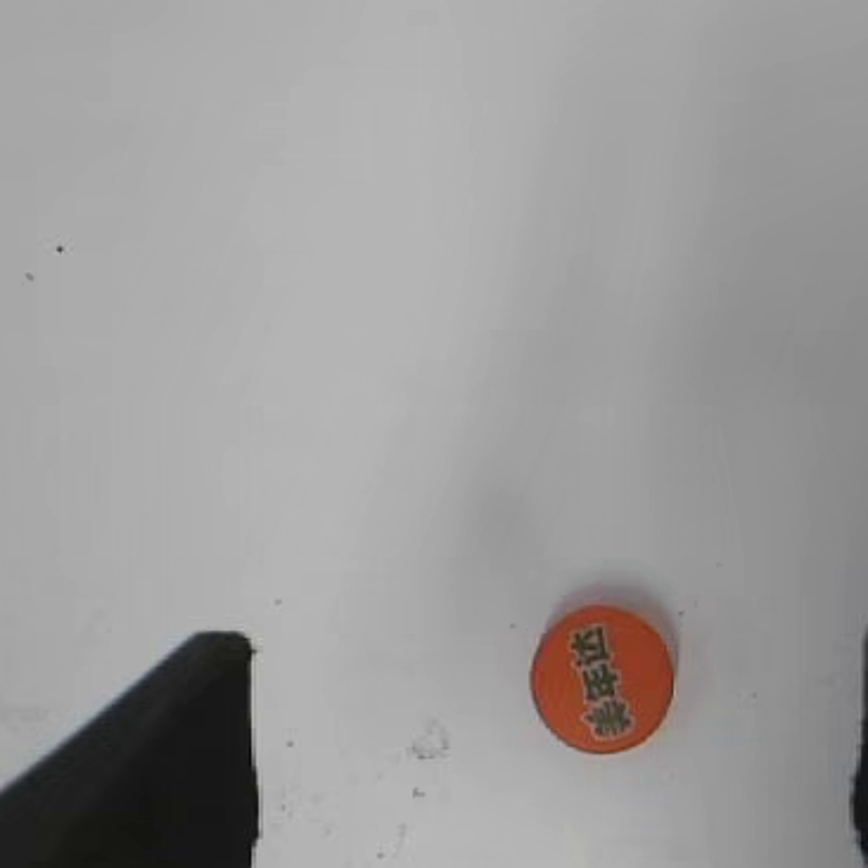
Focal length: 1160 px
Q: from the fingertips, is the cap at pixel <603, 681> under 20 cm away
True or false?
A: True
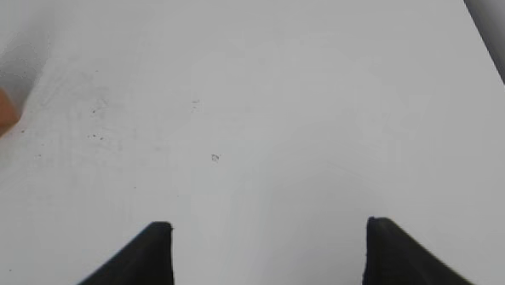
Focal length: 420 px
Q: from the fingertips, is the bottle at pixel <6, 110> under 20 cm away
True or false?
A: False
